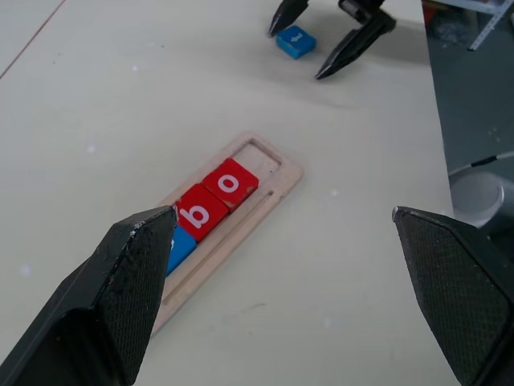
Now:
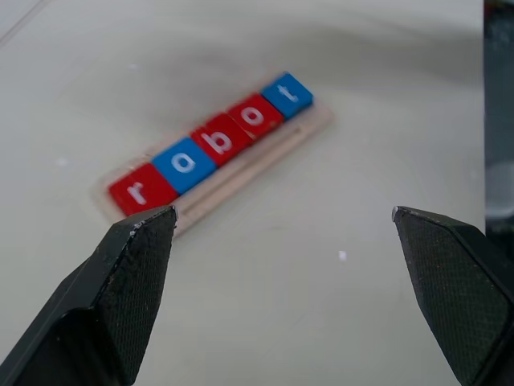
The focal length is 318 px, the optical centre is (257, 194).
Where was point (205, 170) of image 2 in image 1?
[184, 250]
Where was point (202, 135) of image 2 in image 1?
[180, 211]
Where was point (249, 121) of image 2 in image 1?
[225, 188]
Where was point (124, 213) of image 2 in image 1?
hidden
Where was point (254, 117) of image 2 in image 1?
[230, 184]
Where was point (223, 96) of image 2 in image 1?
[194, 166]
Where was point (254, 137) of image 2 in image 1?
[232, 206]
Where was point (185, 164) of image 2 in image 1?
hidden
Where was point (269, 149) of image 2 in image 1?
[246, 216]
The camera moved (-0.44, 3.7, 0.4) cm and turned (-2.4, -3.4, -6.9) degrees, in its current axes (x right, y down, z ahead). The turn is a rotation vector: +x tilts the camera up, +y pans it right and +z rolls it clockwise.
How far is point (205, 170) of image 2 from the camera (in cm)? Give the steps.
Same point in image 1: (184, 250)
Lens distortion: small
With the camera's turn undone = (184, 250) rotated by (2.4, 3.4, 6.9) degrees = (199, 228)
Shift in y = 228 - 170 = 58 px
Pixels from centre = 228 - 194 = 34 px
Depth = (focal length * move down - pixels from centre * move ahead) / shift = (318 * 3.7 - 34 * 0.4) / 58 = (1176.6 - 13.6) / 58 = 1163 / 58 = 20.1 cm
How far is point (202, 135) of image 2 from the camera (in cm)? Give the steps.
Same point in image 1: (180, 211)
Lens distortion: small
With the camera's turn undone = (180, 211) rotated by (2.4, 3.4, 6.9) degrees = (199, 189)
Shift in y = 189 - 135 = 54 px
Pixels from centre = 189 - 194 = -5 px
Depth = (focal length * move down - pixels from centre * move ahead) / shift = (318 * 3.7 - (-5) * 0.4) / 54 = (1176.6 - (-2)) / 54 = 1178.6 / 54 = 21.8 cm
